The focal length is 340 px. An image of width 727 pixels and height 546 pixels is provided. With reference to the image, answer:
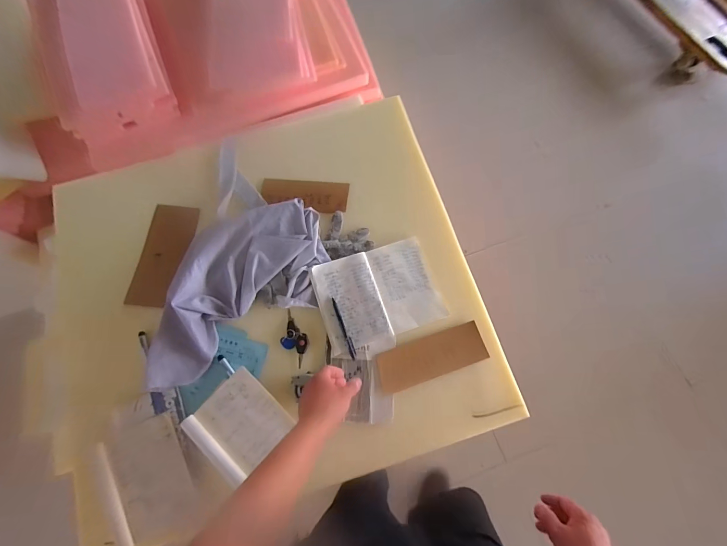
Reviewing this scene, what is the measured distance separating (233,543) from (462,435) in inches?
19.33

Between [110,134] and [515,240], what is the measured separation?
155.9cm

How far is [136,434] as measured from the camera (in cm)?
65.1

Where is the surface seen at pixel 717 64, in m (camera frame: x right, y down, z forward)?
(1.635, -0.963, 1.565)

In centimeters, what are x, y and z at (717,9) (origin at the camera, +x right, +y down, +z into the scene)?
(177.3, -132.2, 169.7)

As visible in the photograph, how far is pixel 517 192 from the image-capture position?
148.5cm

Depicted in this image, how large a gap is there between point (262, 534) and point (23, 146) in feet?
4.774

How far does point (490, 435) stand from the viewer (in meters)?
1.324

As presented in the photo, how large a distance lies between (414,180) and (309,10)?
79.4 cm

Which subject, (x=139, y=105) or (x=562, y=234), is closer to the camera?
(x=139, y=105)

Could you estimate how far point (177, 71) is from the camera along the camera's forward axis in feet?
3.491

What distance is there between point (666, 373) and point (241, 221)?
171.7cm

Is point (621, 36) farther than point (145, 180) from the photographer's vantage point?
Yes

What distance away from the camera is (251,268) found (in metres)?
0.727

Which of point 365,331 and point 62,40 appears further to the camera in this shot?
point 62,40

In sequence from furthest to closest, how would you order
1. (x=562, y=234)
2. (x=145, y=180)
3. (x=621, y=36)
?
(x=621, y=36) → (x=562, y=234) → (x=145, y=180)

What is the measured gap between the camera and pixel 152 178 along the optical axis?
39.83 inches

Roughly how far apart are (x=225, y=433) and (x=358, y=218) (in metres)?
0.526

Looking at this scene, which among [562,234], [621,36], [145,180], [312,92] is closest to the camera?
[145,180]

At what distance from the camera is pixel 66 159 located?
43.40 inches

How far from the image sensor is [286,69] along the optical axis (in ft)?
3.514

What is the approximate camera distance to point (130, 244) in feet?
3.218

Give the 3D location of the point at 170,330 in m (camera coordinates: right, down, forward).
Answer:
(-0.392, 0.117, 0.689)
